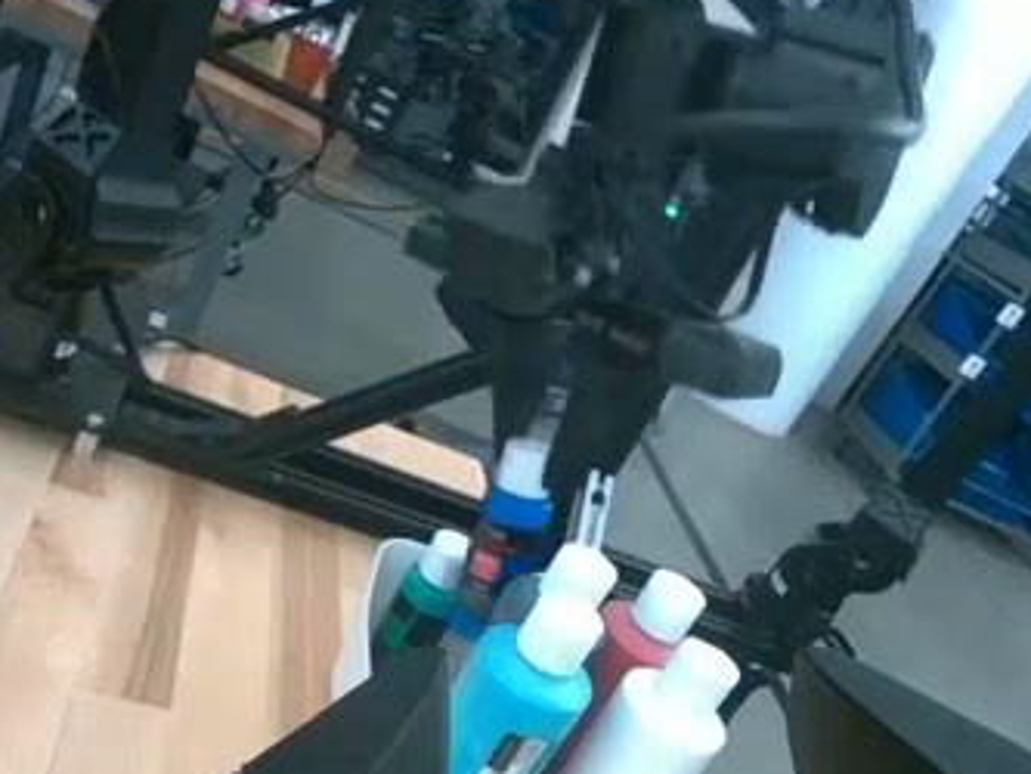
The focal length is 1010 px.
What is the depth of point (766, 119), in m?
0.38
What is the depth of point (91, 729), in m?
0.44
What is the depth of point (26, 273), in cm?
55.4
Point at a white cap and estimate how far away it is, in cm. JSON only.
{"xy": [558, 633], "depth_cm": 38.2}
